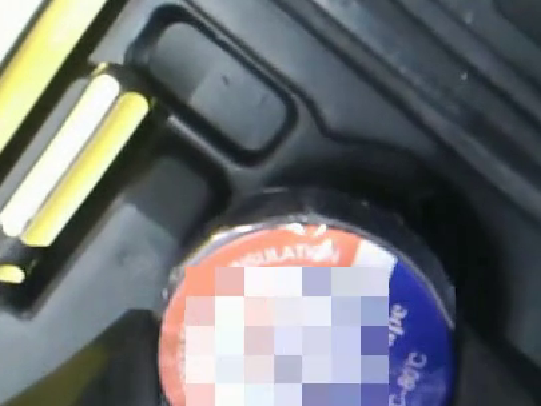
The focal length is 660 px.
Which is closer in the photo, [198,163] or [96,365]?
[96,365]

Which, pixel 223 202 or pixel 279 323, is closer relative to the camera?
pixel 279 323

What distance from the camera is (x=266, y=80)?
0.14 metres

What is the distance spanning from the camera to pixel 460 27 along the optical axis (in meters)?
0.11

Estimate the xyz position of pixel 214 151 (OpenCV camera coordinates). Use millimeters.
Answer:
(-12, -11, 141)

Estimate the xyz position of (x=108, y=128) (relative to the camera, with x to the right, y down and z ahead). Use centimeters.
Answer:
(-3.2, -1.5, 13.0)

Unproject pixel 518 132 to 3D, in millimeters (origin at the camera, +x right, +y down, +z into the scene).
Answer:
(43, -12, 113)

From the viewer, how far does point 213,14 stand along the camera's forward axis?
11.8cm

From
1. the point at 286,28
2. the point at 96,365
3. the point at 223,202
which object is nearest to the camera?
the point at 96,365

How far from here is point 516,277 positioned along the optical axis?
12.3 centimetres

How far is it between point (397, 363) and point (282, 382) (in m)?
0.02

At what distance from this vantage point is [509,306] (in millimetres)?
125

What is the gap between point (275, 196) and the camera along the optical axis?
11.9cm

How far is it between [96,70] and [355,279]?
0.214ft

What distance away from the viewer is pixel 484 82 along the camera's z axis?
111 mm

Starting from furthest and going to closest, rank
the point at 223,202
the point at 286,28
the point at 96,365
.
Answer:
the point at 223,202 → the point at 286,28 → the point at 96,365

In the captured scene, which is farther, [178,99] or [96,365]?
[178,99]

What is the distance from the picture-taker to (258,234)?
0.352ft

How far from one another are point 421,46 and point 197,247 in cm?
5.1

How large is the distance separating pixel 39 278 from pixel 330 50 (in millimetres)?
78

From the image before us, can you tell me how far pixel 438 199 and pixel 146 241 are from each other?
59 mm

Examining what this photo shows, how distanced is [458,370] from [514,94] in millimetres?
47

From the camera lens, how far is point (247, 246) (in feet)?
0.35
